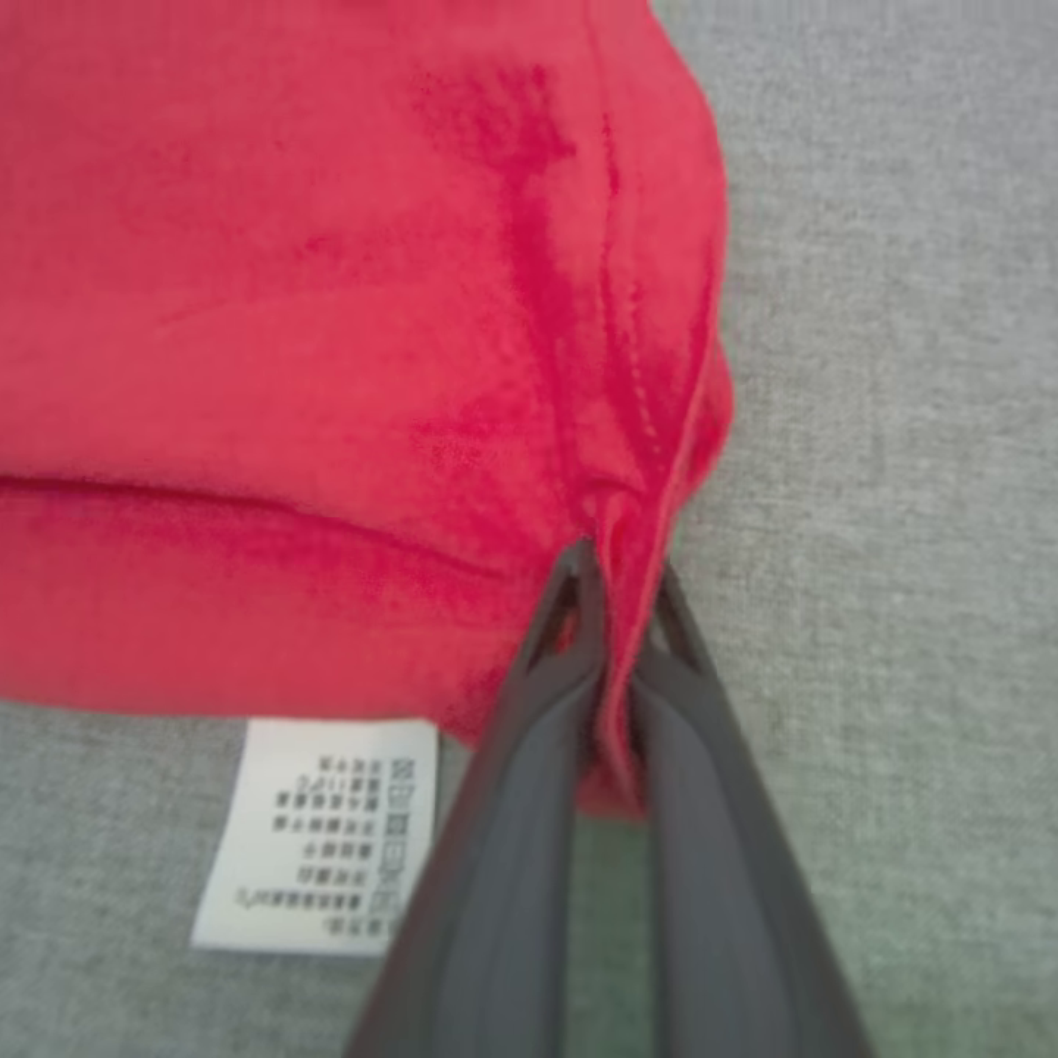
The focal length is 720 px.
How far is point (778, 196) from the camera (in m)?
0.123
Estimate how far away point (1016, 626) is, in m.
0.098
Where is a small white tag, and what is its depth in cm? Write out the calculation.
Location: (321, 829)
Opposite edges: (308, 953), (323, 722)
Apparent size = sqrt((323 - 308)^2 + (953 - 722)^2) = 231 px
True size ≈ 2.7 cm
Depth = focal length * true size / apparent size = 720 * 2.7 / 231 = 8.4 cm
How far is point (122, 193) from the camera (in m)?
0.113
